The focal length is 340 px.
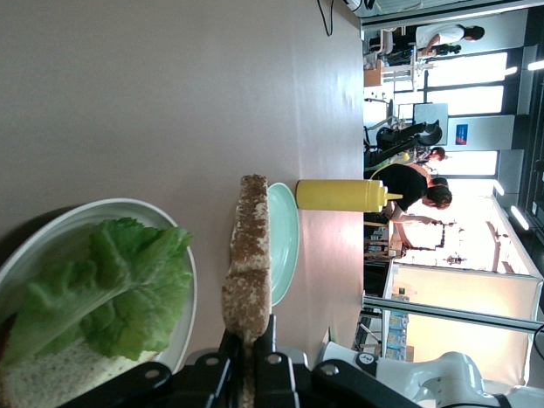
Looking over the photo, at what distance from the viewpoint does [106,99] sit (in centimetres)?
28.3

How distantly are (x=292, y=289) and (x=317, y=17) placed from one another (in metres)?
0.638

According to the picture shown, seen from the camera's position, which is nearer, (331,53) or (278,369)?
(278,369)

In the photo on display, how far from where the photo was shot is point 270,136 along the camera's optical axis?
23.00 inches

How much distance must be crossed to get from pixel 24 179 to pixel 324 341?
0.924 meters

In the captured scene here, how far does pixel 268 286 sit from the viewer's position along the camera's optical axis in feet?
0.456

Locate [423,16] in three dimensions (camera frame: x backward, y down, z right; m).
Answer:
(-1.290, -0.722, 0.581)

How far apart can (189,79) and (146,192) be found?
14.2 cm

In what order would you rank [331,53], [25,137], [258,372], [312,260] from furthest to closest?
[331,53] → [312,260] → [25,137] → [258,372]

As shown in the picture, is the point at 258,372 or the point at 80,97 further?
the point at 80,97

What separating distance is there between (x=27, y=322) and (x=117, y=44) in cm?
22.8

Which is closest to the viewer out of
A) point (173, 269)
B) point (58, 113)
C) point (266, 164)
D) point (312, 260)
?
point (58, 113)

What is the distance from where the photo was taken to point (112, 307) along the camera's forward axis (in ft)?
0.839

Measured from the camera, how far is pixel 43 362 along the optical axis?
222 millimetres

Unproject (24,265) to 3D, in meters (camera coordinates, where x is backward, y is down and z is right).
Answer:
(-0.220, 0.040, -0.162)

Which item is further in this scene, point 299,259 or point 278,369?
point 299,259

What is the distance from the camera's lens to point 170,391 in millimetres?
109

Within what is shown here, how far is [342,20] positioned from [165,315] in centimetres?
106.0

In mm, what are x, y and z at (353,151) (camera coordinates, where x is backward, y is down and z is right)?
(-1283, -199, 308)

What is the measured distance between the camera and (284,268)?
628mm

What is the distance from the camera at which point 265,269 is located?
14.4cm

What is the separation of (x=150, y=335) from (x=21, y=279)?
0.102 metres

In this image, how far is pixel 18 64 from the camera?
0.725ft
